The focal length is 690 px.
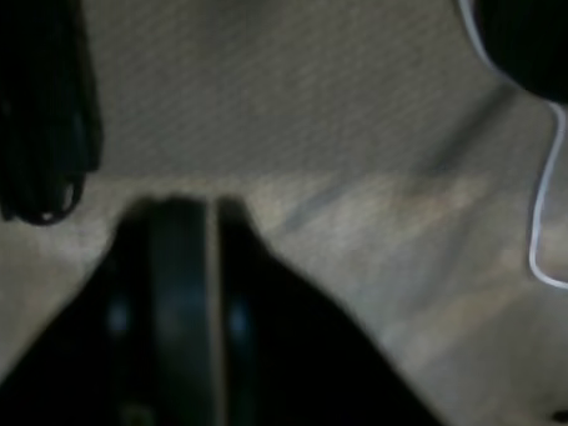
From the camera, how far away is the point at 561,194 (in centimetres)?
76.0

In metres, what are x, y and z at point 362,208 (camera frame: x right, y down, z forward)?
(0.079, -0.003, 0.738)

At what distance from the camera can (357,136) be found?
68.4 centimetres

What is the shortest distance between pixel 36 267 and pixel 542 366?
66.5cm

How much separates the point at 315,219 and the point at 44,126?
0.30 m

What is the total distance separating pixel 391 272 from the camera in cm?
79.9

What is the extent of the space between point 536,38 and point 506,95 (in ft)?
0.23

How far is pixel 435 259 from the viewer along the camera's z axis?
0.79 meters

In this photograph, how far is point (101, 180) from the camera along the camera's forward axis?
67.5cm

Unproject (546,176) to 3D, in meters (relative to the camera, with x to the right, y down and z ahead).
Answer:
(0.264, -0.033, 0.743)

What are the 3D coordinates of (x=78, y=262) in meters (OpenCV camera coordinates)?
(-0.228, 0.055, 0.735)

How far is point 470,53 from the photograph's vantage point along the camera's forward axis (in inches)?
25.45

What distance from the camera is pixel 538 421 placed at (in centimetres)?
101.6

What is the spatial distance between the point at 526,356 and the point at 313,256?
351mm

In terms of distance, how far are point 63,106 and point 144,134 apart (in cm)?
9.7

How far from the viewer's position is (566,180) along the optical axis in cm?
74.9

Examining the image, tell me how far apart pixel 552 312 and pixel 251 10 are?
1.764 ft

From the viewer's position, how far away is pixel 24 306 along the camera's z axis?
76.4cm
